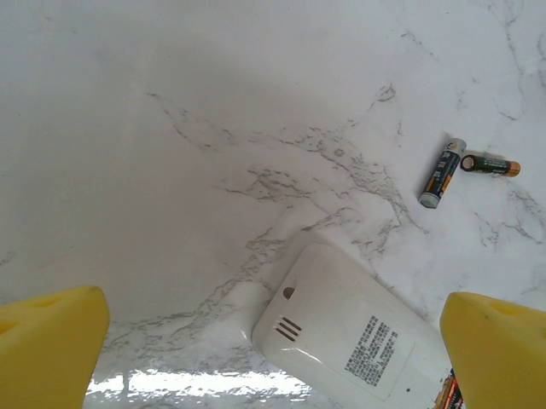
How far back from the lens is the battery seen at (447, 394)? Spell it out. seventeen centimetres
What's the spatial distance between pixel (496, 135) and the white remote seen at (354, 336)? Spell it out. sixteen centimetres
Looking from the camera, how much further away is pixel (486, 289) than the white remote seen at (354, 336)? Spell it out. six centimetres
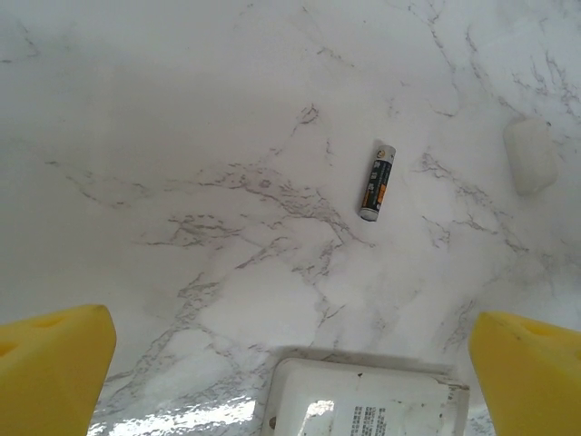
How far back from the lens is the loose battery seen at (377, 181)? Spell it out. nineteen centimetres
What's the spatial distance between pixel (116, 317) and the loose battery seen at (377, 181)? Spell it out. fourteen centimetres
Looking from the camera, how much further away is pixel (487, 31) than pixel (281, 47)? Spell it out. eight centimetres
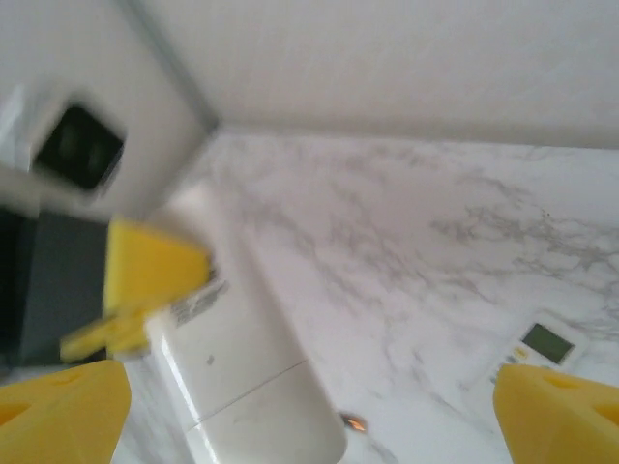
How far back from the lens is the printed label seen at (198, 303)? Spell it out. fifteen centimetres
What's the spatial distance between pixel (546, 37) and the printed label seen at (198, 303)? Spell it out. fifty centimetres
